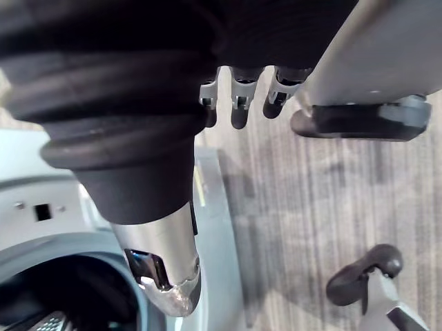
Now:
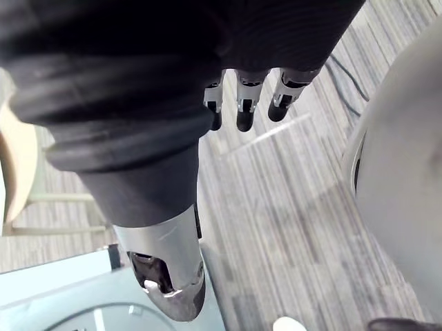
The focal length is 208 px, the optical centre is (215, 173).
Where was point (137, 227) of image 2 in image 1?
on the gripper
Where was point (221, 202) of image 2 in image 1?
hidden
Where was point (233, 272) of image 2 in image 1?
[248, 187]
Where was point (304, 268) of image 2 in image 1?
[348, 187]
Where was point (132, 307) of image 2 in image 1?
hidden
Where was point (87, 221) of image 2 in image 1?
hidden
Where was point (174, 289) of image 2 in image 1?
on the gripper
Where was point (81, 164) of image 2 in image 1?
on the gripper
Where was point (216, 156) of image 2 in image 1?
hidden
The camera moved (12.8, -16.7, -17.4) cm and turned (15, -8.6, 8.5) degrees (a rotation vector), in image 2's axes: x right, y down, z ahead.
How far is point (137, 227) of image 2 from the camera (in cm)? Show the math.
Match in image 1: it moves with the camera, so can't triangulate
Depth by eye ≈ 6.9 cm
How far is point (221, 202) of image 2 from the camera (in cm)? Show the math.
Match in image 1: hidden, so can't triangulate
Depth by eye ≈ 73.2 cm
